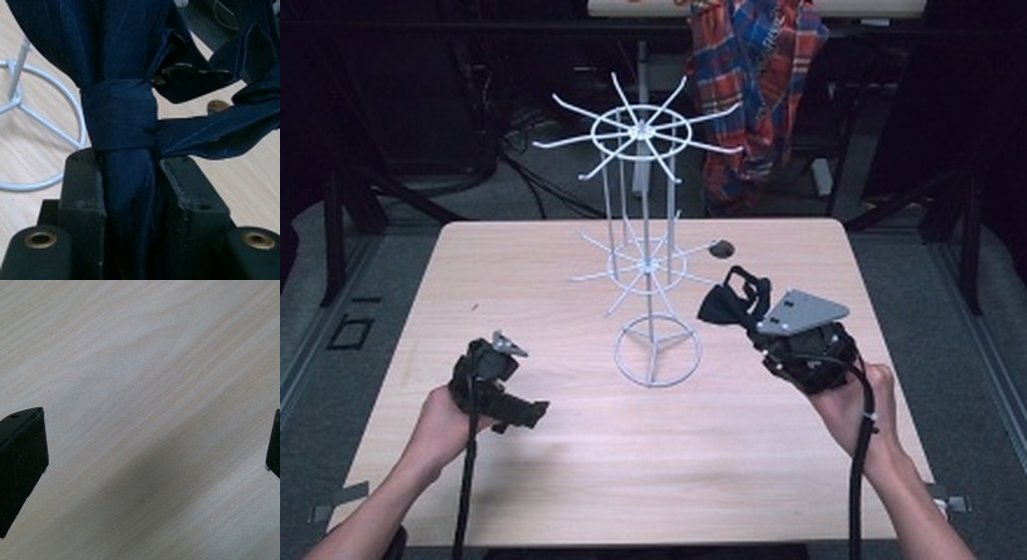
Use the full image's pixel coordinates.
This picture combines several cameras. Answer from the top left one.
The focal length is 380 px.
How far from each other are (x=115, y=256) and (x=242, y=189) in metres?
0.36

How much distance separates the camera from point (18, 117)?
0.34 meters

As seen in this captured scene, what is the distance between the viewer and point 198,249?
76mm

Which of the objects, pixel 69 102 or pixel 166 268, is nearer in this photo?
pixel 166 268

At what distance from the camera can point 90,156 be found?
98 millimetres

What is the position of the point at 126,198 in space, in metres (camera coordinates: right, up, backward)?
(-0.003, -0.013, -0.085)

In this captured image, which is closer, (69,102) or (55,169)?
(55,169)

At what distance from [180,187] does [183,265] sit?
16 millimetres

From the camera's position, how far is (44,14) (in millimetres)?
82

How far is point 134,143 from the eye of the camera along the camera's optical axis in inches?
3.42

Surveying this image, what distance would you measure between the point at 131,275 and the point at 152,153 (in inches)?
1.09

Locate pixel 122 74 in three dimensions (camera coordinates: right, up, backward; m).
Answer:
(-0.004, 0.015, -0.087)

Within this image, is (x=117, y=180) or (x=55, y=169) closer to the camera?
(x=117, y=180)

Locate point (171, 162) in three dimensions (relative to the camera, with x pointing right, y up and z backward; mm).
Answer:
(7, -6, -95)

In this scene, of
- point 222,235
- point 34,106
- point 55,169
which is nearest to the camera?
point 222,235

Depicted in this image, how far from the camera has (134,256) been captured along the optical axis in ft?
0.27

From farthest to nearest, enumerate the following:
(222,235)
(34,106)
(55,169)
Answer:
(34,106) → (55,169) → (222,235)

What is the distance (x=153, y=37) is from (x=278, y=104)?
3.7 cm

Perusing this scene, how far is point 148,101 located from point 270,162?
0.41 m

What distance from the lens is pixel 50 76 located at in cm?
38.1

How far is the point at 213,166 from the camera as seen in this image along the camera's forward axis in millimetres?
421

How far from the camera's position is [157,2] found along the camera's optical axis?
8.6cm
